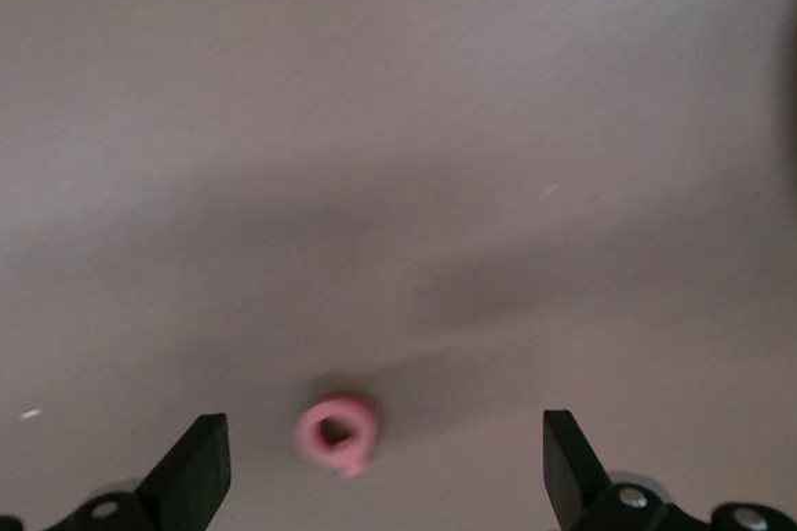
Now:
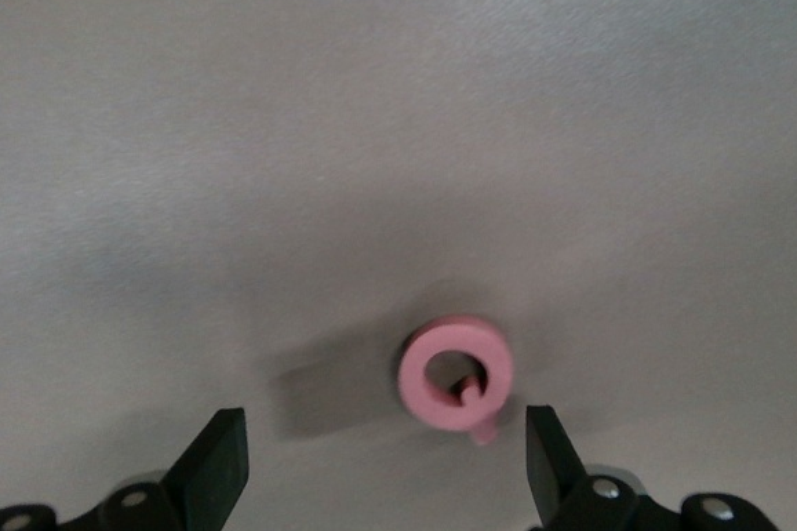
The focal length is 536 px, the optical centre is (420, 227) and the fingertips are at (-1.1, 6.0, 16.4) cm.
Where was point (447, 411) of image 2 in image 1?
[327, 455]
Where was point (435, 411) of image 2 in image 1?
[318, 454]
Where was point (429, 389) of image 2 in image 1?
[316, 439]
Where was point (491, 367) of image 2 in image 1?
[358, 429]
